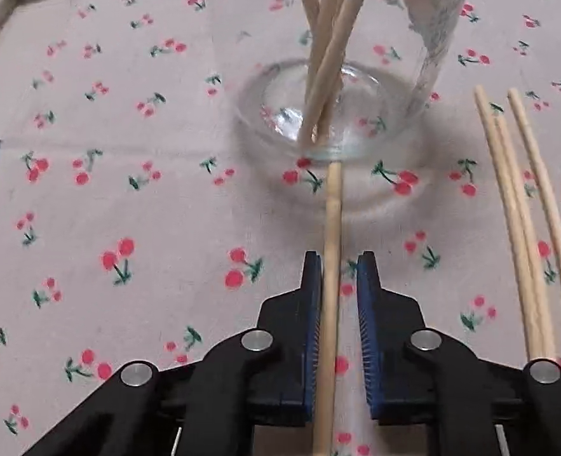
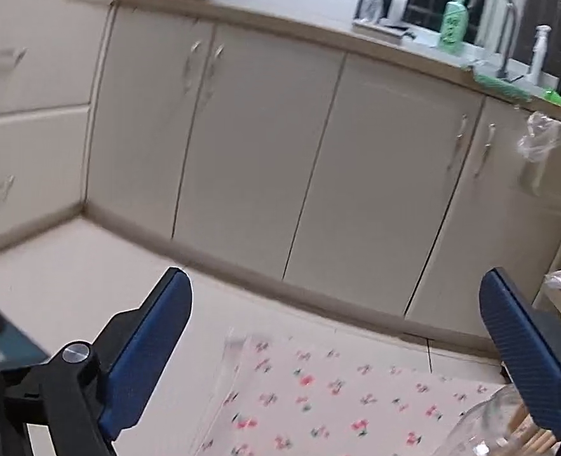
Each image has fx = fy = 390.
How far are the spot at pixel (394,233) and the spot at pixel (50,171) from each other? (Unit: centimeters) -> 109.5cm
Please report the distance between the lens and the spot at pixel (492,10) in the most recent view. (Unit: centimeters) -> 132.1cm
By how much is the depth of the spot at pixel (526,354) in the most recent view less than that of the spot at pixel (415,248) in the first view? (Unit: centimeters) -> 6.0cm
